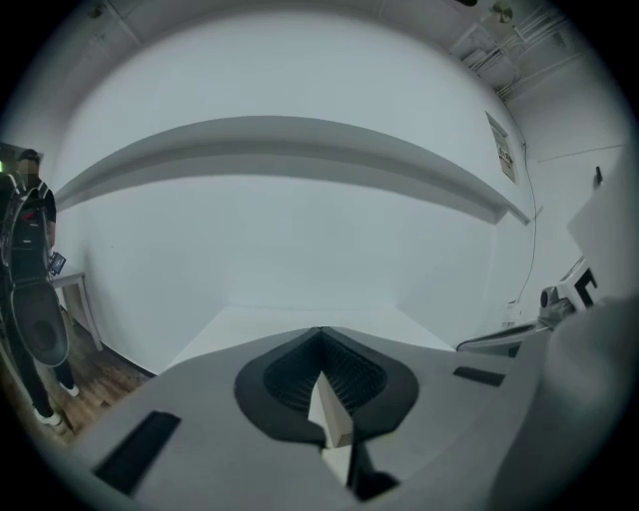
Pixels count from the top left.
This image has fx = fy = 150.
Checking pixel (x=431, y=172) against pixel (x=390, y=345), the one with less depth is pixel (x=390, y=345).
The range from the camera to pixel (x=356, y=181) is 61cm.
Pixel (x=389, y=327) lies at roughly 51cm from the camera.
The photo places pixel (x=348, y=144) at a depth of 55cm.
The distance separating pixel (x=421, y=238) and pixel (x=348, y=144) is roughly 57cm.
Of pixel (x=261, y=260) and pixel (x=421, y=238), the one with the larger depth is pixel (x=421, y=238).
